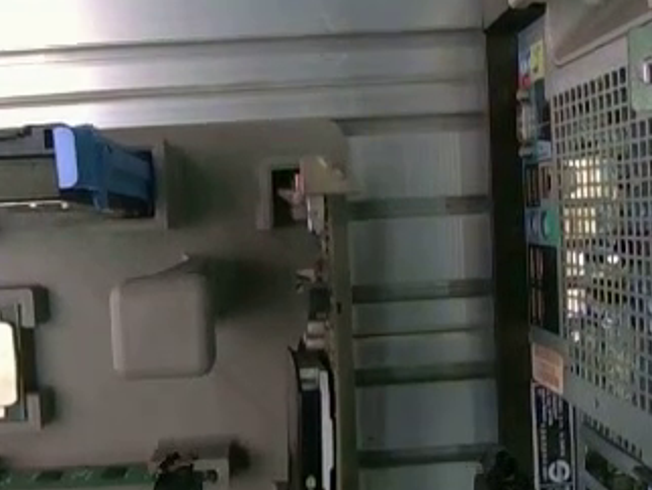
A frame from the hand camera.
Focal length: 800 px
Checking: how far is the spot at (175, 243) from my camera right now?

36.8 cm

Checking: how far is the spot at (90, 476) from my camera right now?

35.4 cm

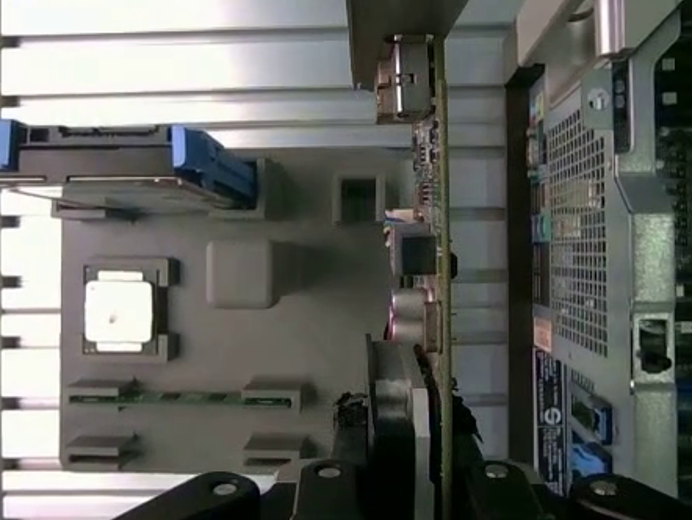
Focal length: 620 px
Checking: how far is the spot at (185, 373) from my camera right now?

39.9 cm

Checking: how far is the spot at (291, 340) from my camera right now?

39.6 cm

